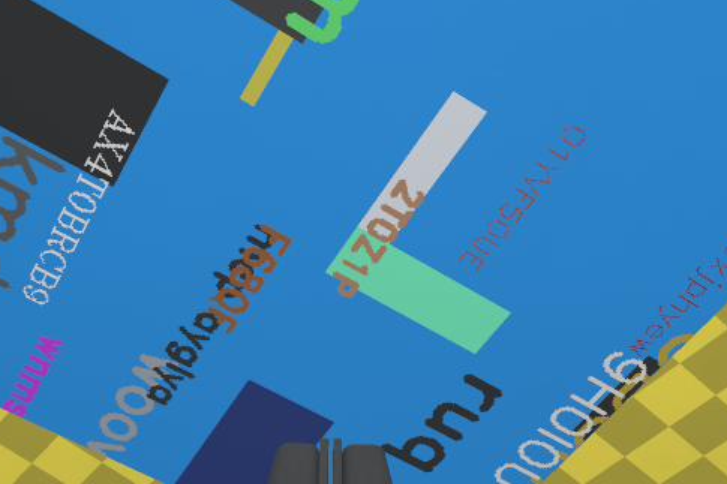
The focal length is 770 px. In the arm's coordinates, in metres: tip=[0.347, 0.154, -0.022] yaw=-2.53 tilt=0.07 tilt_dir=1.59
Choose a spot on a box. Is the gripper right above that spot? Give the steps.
Box: pixel (323, 186)
Spot straight below the gripper: (346, 268)
Offset right in the picture ≈ -0.005 m
Offset up in the picture ≈ 0.019 m
Picture right, in the arm's axes = (cos(yaw), sin(yaw)) = (cos(-2.53), sin(-2.53)) = (-0.819, -0.574)
Picture up, in the arm's axes = (-sin(yaw), cos(yaw)) = (0.574, -0.819)
Move = offset right · picture right + offset up · picture up = -0.005 · (-0.819, -0.574) + 0.019 · (0.574, -0.819) = (0.015, -0.013) m
Goal = tip + move = (0.347, 0.154) + (0.015, -0.013) = (0.362, 0.141) m
Length of the move = √(0.015² + (-0.013)²) = 0.01985 m
Lined up (within 0.02 m)? 0.01985 < 0.02, so yes
